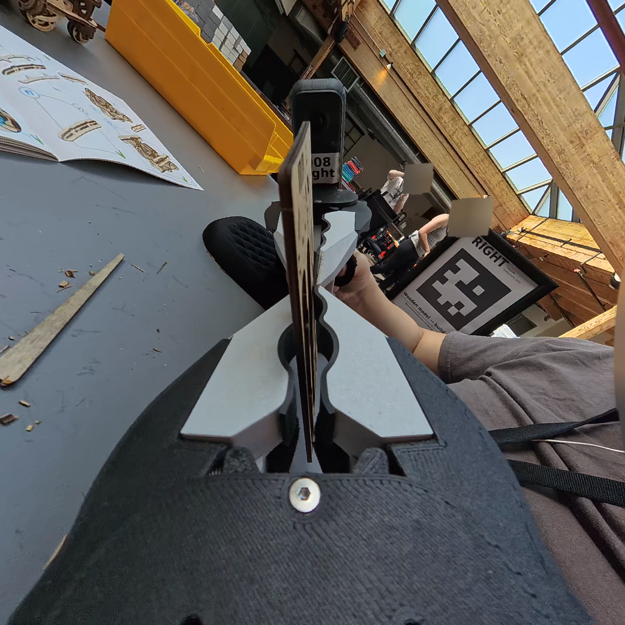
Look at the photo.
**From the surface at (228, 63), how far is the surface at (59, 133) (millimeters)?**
536 mm

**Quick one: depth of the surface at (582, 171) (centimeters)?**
350.0 cm

